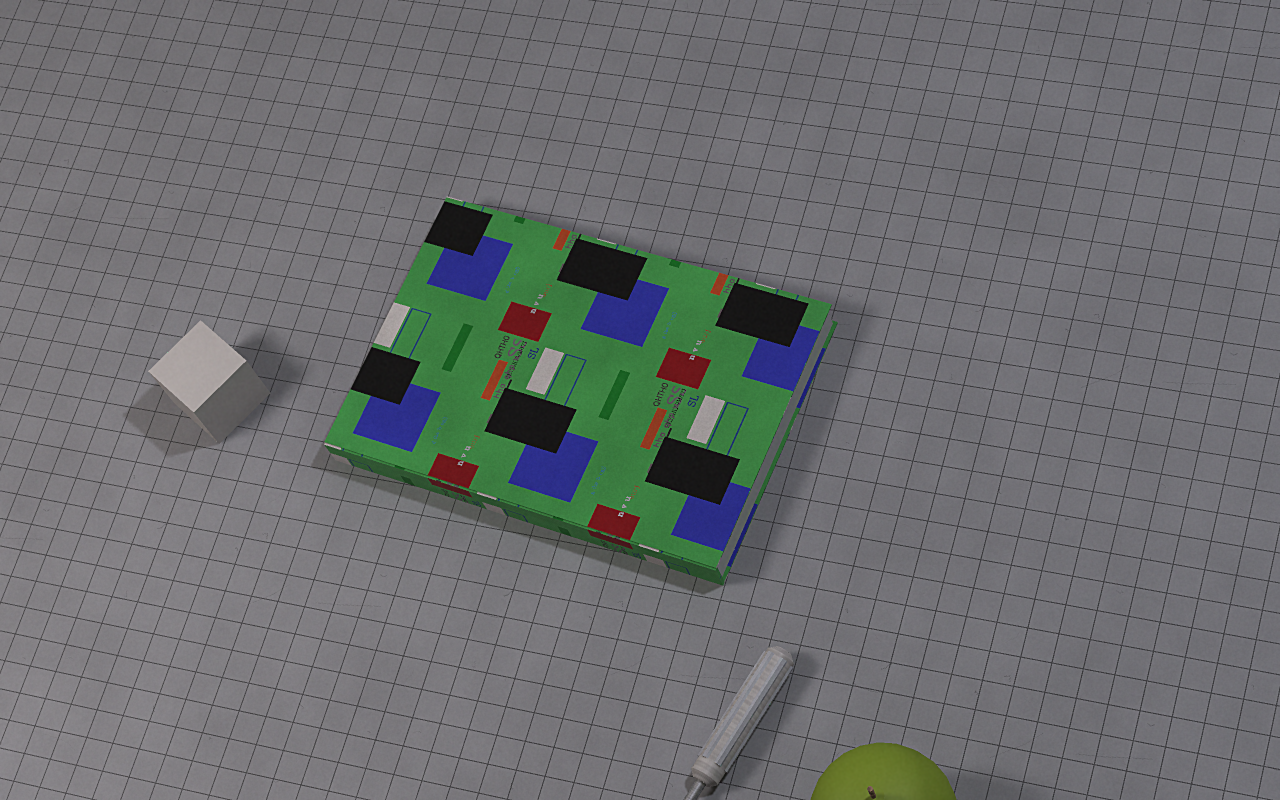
**Question:** If I'm looking through this camera, how far away is the screwdriver at (740, 719)?
**Answer:** 1.35 m

**Question:** the depth at the block at (209, 381)?
**Answer:** 1.47 m

**Question:** Give me the range from the camera to the book at (584, 387).
**Answer:** 1.44 m

**Question:** Find the distance between the book at (584, 387) and the spot at (948, 449).
**Answer:** 0.19 m

**Question:** Say the depth of the spot at (182, 482).
**Answer:** 1.49 m

**Question:** How far does the spot at (524, 246) lie from the point of view of this shot?
**Answer:** 1.49 m

**Question:** What's the depth of the spot at (1201, 547) in this frame?
**Answer:** 1.35 m

